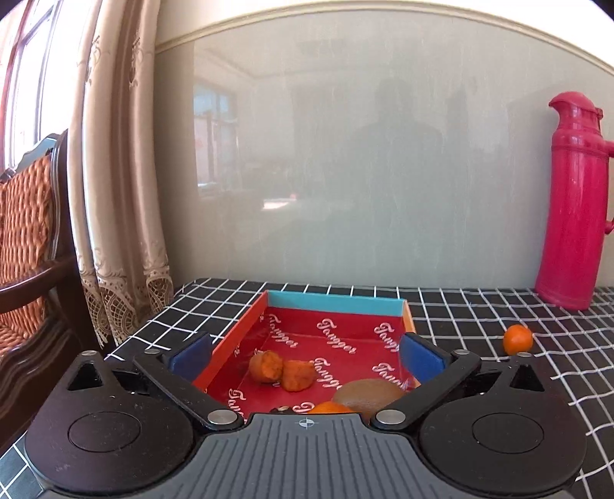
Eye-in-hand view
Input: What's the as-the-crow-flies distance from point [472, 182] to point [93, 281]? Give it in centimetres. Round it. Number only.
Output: 76
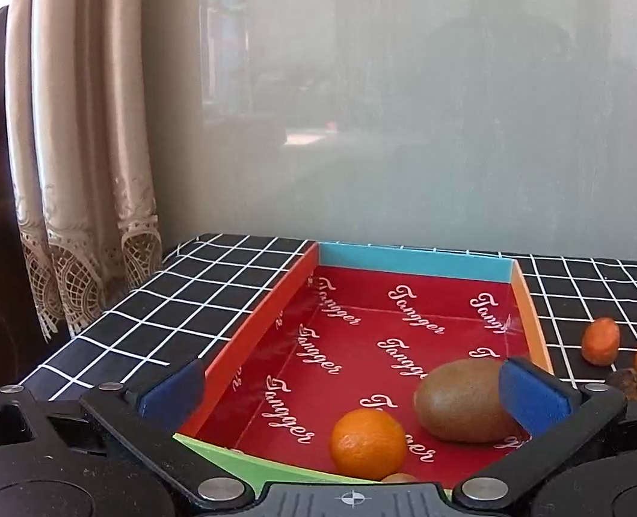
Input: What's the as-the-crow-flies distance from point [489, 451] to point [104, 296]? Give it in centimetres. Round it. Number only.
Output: 54
